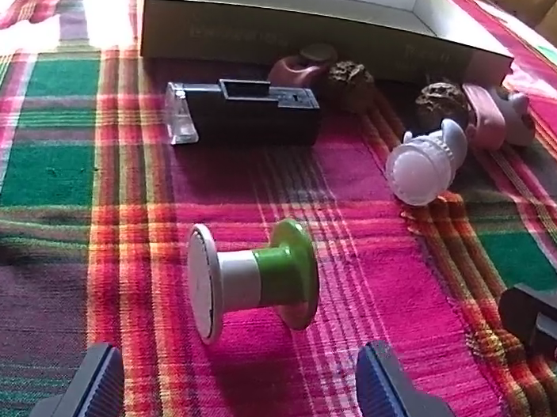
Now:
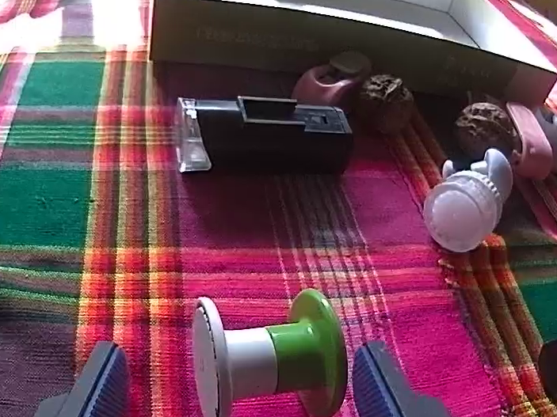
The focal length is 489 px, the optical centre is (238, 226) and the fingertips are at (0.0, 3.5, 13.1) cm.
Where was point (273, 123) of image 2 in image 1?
[251, 100]
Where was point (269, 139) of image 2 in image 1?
[248, 115]
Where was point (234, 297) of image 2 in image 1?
[222, 241]
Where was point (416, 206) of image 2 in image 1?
[380, 170]
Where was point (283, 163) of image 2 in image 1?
[261, 136]
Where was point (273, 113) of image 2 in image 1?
[251, 92]
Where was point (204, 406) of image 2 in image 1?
[200, 321]
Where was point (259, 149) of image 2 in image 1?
[239, 124]
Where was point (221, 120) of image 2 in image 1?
[206, 99]
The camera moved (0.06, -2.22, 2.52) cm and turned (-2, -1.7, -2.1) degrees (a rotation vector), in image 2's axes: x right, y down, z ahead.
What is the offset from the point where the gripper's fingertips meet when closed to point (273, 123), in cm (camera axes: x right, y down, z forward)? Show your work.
Match in image 1: (251, 100)
Lens distortion: small
With the camera's turn undone = (251, 100) rotated by (2, 1.7, 2.1) degrees = (271, 82)
Disparity in y = 82 − 123 = -41 px
Pixels from centre = 82 − 226 = -144 px
Depth = (focal length × move down − pixels from centre × move ahead) ÷ disparity = (489 × (-2.22) − (-144) × 2.52) ÷ (-41) = (-1085.58 − (-362.88)) ÷ (-41) = -722.7 ÷ (-41) = 17.6 cm
Right of the camera = (x − centre x) × depth ÷ focal length = (273 − 238) × 17.6 ÷ 489 = 1.3 cm
Down from the camera = (y − centre y) × depth ÷ focal length = (123 − 226) × 17.6 ÷ 489 = -3.7 cm
Offset = (right, down, depth) − fingertips = (1.3, -3.7, 17.6) − (0.0, 3.5, 13.1) = (1.3, -7.2, 4.5) cm
If I closed now, would that point be between the fingertips? no
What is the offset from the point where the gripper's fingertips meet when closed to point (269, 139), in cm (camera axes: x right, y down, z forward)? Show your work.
Match in image 1: (248, 115)
Lens distortion: small
With the camera's turn undone = (248, 115) rotated by (2, 1.7, 2.1) degrees = (267, 97)
Disparity in y = 97 − 139 = -42 px
Pixels from centre = 97 − 226 = -129 px
Depth = (focal length × move down − pixels from centre × move ahead) ÷ disparity = (489 × (-2.22) − (-129) × 2.52) ÷ (-42) = (-1085.58 − (-325.08)) ÷ (-42) = -760.5 ÷ (-42) = 18.1 cm
Right of the camera = (x − centre x) × depth ÷ focal length = (269 − 238) × 18.1 ÷ 489 = 1.1 cm
Down from the camera = (y − centre y) × depth ÷ focal length = (139 − 226) × 18.1 ÷ 489 = -3.2 cm
Offset = (right, down, depth) − fingertips = (1.1, -3.2, 18.1) − (0.0, 3.5, 13.1) = (1.1, -6.7, 5.0) cm
If I closed now, would that point be between the fingertips? no
